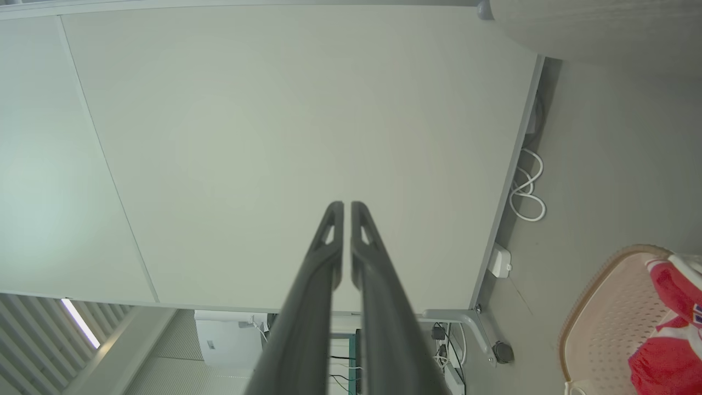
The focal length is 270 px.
1. Guess how far pixel [215, 70] is from the lens.
[a] 190 mm
[b] 103 mm
[c] 351 mm
[d] 647 mm
[d]
2. the depth at pixel [637, 181]?
[a] 227 mm
[b] 463 mm
[b]
3. Which is closer: pixel [505, 41], pixel [272, 208]?
[a] pixel [505, 41]
[b] pixel [272, 208]
[a]
4. Could you estimate how far pixel [60, 326] is from the camera?
[a] 2306 mm
[b] 1257 mm
[c] 686 mm
[a]
5. camera to pixel [499, 174] distance pls
[a] 759 mm
[b] 2517 mm
[c] 1382 mm
[a]
